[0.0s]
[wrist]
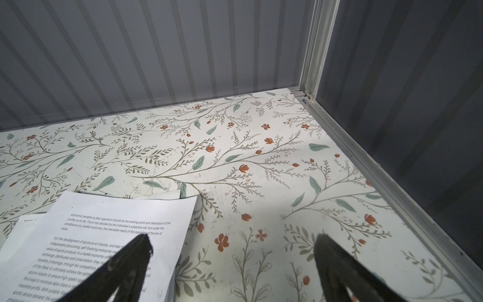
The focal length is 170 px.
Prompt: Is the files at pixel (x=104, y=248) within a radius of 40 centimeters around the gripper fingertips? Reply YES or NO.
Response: YES

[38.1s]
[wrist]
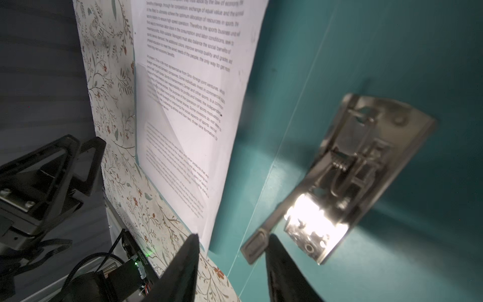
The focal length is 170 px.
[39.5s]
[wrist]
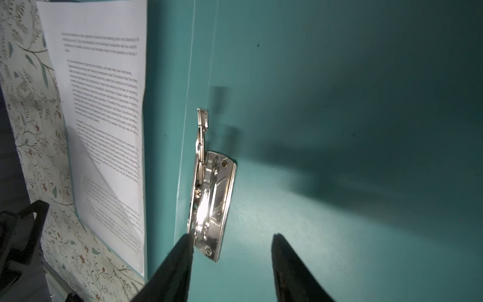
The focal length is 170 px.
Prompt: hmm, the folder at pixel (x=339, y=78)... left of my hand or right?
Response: It's right for the folder at pixel (x=339, y=78).

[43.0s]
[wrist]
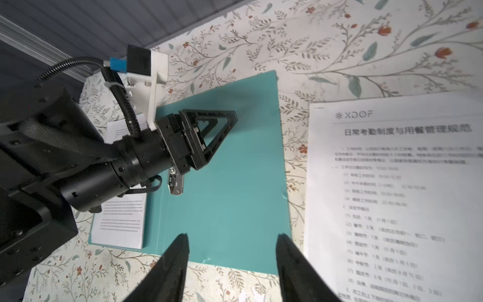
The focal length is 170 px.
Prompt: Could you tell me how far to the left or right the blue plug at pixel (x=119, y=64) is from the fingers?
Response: Just about 12.7 centimeters to the left.

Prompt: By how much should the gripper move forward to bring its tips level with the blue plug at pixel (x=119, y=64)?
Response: Roughly 15.2 centimeters.

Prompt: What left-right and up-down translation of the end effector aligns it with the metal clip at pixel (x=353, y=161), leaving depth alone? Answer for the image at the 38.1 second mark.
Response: Adjust 6.5 centimeters to the right and 4.1 centimeters up.

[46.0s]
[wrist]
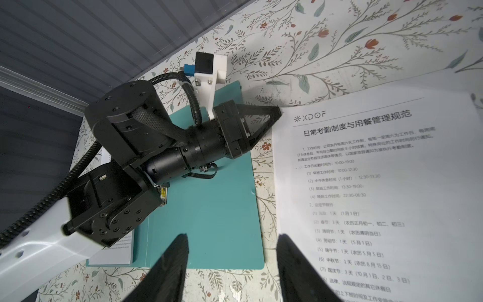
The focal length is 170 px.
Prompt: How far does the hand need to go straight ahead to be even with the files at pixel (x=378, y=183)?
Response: I'd say 9.6 centimeters.

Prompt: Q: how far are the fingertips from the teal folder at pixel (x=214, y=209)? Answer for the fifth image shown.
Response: About 20.9 centimeters straight-line.

